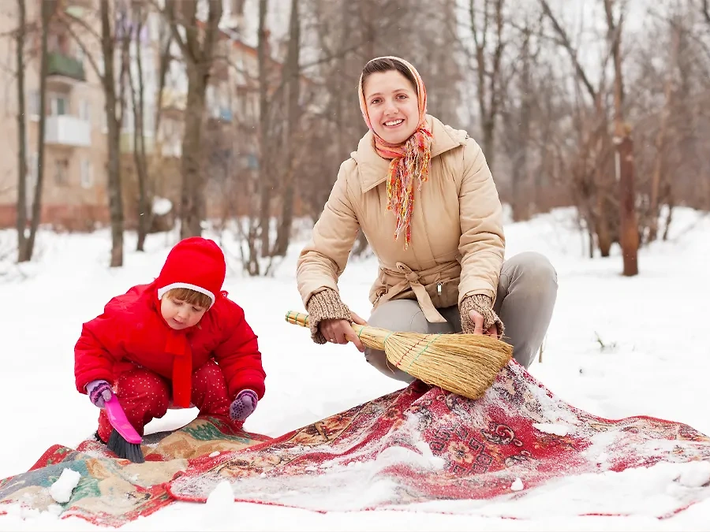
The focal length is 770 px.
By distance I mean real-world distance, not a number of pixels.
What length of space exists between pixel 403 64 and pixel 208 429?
140cm

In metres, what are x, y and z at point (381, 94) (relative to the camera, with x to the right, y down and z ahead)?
(0.09, -0.58, 2.59)

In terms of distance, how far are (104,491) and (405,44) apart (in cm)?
1303

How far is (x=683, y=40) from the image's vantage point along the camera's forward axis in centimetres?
1356

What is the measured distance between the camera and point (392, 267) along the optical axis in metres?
2.81

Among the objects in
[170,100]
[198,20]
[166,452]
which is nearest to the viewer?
[166,452]

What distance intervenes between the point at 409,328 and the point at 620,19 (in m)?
6.41

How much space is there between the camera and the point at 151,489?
2.03 metres

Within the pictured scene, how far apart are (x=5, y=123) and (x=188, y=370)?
13328 millimetres

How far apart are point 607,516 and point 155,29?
19274 millimetres

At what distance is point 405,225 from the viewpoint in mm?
2626

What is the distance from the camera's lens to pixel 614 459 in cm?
202

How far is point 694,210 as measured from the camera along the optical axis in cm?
1711

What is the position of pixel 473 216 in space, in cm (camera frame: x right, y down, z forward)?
(41, -17, 262)

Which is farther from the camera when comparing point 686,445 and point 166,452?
point 166,452

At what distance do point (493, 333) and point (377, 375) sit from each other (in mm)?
1343

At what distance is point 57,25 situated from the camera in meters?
11.9

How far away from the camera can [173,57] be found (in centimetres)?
1043

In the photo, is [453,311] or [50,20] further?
[50,20]

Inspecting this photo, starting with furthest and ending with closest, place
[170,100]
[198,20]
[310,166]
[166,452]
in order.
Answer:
1. [170,100]
2. [310,166]
3. [198,20]
4. [166,452]

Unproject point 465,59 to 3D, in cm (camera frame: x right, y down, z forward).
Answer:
(228, -425, 1576)

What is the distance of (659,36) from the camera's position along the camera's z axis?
13188 millimetres

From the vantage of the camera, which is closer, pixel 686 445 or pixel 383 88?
pixel 686 445
